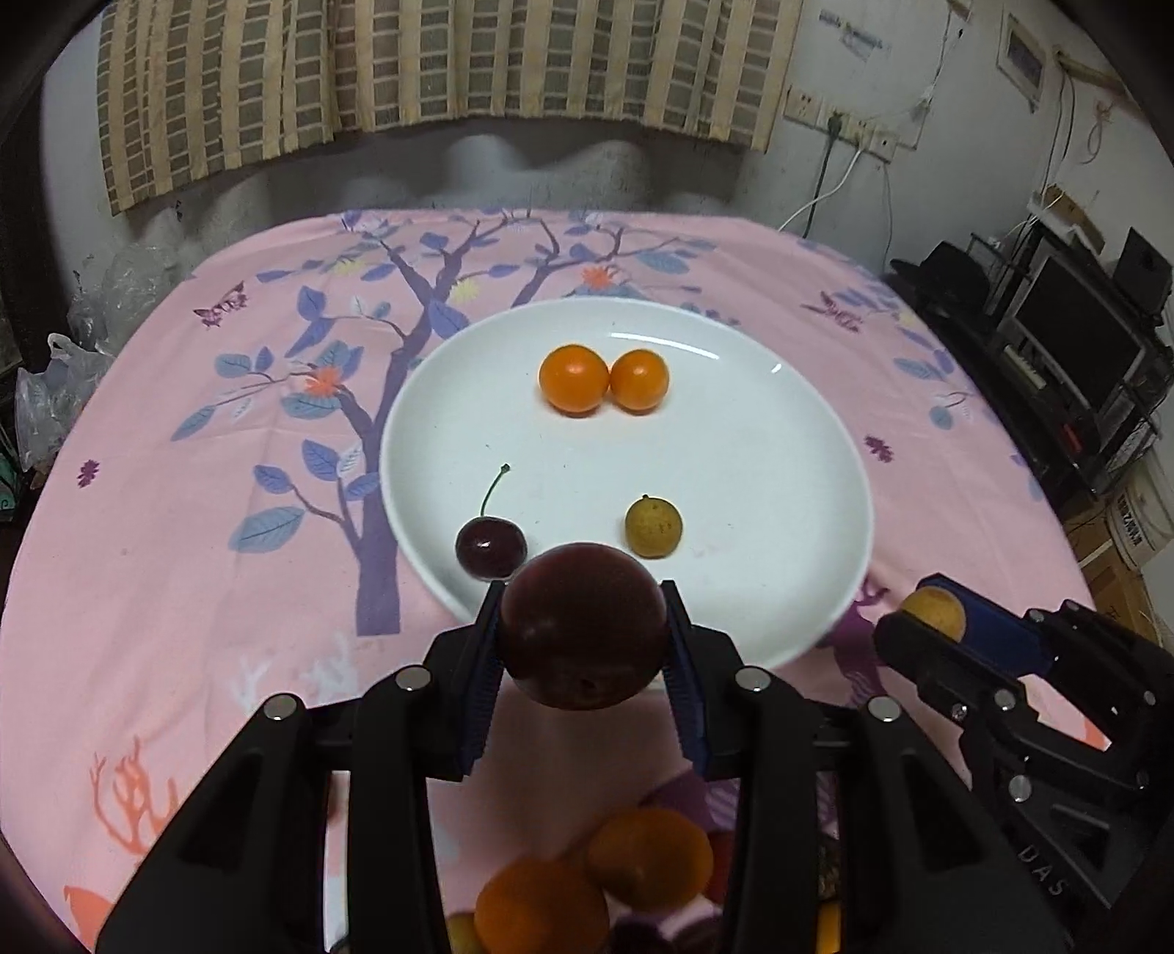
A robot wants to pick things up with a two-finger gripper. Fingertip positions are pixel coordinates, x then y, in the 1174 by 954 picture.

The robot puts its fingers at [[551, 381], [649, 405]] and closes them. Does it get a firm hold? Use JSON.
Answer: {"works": false, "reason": "too_narrow"}

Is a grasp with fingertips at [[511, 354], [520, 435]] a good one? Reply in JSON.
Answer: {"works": false, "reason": "misses"}

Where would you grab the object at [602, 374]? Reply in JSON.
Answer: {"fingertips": [[528, 384], [674, 393]]}

